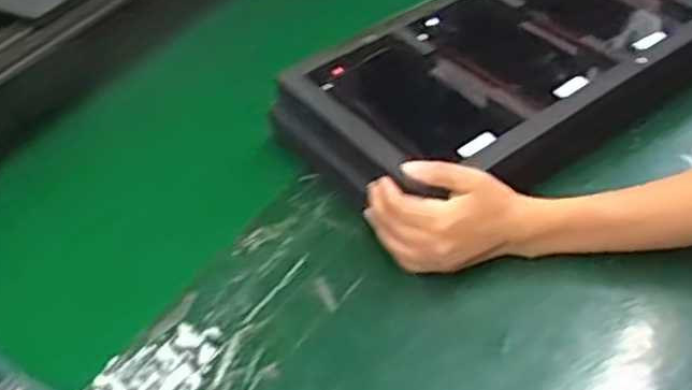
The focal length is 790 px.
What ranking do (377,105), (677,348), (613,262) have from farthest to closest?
(377,105) > (613,262) > (677,348)

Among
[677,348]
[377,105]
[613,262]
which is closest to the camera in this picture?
[677,348]

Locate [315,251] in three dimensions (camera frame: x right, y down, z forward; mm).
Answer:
(-24, 46, 642)

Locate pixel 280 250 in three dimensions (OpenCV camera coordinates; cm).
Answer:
(-5.2, 4.5, 64.3)

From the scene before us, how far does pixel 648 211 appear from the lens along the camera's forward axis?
575 millimetres

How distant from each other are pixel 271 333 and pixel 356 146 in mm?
167

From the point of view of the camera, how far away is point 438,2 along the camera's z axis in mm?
749

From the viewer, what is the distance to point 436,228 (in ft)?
1.914

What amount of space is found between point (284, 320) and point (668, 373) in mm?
278

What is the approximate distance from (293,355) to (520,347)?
16.3 cm

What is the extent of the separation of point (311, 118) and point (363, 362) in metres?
0.230

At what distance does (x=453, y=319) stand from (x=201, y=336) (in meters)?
0.188

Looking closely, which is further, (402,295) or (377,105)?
(377,105)

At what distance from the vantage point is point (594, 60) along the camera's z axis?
718 mm

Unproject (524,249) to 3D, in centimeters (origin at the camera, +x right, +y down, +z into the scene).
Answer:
(13.8, 4.2, 60.8)

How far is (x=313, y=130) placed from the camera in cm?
69.8

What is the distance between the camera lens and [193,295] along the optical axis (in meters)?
0.624

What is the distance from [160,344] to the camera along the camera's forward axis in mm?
594

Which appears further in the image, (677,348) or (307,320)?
(307,320)

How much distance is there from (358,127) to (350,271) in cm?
12.4

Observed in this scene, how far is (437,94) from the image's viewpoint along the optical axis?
69.1 cm

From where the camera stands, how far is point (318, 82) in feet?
2.373

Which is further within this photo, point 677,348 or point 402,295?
point 402,295
